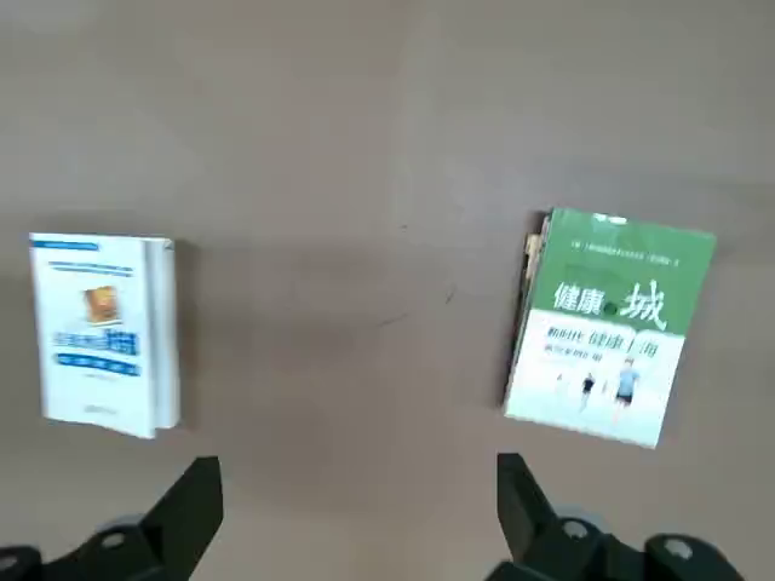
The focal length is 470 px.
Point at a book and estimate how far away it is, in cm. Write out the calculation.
Pixel: (612, 283)
Edge pixels: (580, 429), (626, 219)
Span in pixels = sqrt((626 - 580)^2 + (429 - 219)^2) = 215 px
True span: about 24.0 cm
Depth = focal length * true span / span in pixels = 470 * 24.0 / 215 = 52.5 cm
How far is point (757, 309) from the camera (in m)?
0.538
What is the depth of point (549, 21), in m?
0.508
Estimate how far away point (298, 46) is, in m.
0.531
